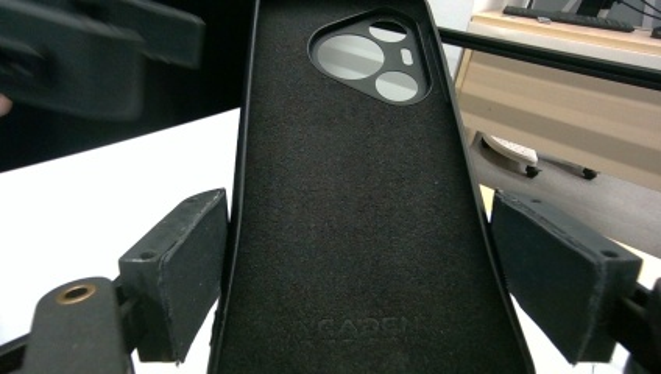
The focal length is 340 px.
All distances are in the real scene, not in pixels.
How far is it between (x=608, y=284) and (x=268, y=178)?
7.6 centimetres

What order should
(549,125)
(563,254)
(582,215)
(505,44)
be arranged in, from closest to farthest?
(563,254)
(505,44)
(549,125)
(582,215)

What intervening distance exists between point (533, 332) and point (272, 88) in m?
0.291

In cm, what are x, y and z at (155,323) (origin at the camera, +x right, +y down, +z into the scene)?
(-3.3, 2.6, 6.3)

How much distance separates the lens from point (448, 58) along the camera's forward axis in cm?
137.4

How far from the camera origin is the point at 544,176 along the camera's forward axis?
183.0 cm

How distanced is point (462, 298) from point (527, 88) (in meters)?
1.422

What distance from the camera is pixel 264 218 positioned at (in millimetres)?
88

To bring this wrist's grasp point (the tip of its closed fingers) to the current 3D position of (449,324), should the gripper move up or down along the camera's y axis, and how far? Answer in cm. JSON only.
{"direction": "down", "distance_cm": 2.6}

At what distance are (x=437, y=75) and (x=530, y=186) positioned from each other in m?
1.895

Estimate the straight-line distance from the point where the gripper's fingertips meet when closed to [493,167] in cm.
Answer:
197.6

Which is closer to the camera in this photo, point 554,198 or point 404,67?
point 404,67

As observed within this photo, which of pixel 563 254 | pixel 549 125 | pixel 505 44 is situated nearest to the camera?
pixel 563 254

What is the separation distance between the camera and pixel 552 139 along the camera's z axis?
50.03 inches

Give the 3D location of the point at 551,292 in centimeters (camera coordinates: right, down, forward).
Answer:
(4.5, 2.2, 6.9)

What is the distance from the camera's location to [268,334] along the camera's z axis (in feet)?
0.257

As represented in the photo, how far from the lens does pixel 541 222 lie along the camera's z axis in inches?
2.78

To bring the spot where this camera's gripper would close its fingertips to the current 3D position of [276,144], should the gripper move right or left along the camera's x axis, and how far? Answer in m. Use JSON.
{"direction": "left", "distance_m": 0.024}

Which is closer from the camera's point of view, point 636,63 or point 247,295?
point 247,295

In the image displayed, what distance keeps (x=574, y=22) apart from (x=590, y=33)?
0.611 feet

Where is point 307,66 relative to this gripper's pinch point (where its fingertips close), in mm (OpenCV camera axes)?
(-17, -50, 9)

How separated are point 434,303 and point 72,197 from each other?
0.407 meters

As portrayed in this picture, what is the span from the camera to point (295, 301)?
0.081m

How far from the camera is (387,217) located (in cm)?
9.0

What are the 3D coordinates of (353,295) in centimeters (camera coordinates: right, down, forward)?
(0.6, 2.6, 8.1)

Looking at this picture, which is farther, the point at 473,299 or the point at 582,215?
the point at 582,215

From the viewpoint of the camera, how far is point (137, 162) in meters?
0.427
